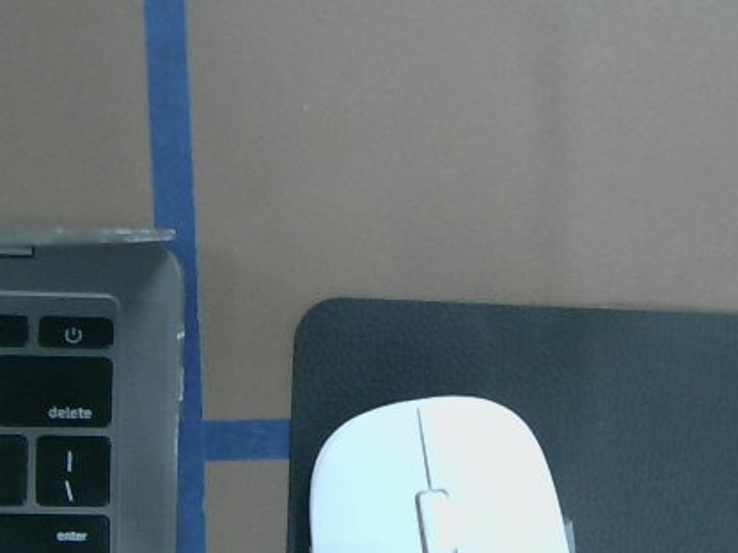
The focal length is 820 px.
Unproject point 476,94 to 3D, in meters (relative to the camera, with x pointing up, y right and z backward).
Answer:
(0.044, 0.026, -0.201)

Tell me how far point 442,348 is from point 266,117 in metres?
0.070

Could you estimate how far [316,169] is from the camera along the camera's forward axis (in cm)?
20.2

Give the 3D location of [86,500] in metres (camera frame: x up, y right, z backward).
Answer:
(-0.052, -0.065, -0.193)

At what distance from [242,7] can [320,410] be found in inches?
3.88

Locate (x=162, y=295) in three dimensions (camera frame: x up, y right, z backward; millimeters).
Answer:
(-4, -48, -196)

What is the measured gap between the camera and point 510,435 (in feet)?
0.641

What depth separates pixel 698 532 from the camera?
19.7 centimetres

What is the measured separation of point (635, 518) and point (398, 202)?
0.319 ft

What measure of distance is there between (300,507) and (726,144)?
0.450 ft

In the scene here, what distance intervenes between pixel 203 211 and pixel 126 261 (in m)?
0.021

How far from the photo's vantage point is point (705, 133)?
0.652ft

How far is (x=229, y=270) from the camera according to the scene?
0.202 m

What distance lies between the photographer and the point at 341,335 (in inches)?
7.89

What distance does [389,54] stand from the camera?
0.661 ft

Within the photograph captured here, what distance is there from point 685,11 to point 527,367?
9.5 cm

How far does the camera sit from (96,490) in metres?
0.192

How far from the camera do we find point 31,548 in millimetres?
192
